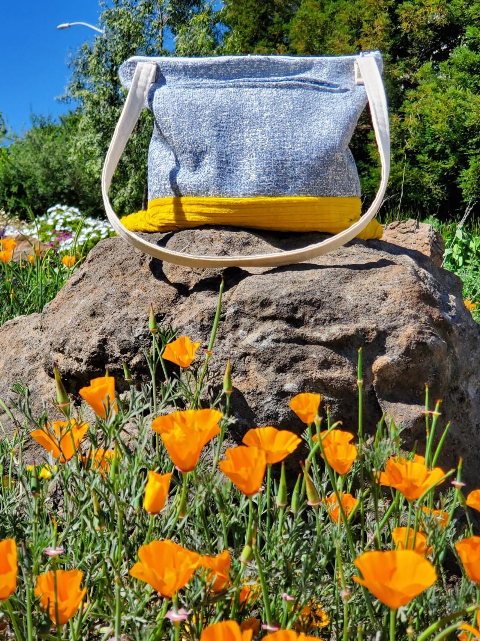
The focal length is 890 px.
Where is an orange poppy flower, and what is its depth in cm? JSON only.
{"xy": [395, 575], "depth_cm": 61.8}
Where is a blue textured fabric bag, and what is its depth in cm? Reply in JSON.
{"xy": [254, 140], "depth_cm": 111.3}
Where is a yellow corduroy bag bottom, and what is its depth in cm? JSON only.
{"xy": [253, 213], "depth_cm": 109.9}
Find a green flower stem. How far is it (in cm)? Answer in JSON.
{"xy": [360, 441], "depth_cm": 76.8}
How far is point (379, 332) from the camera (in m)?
0.969
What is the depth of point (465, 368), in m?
1.020
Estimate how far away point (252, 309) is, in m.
0.999
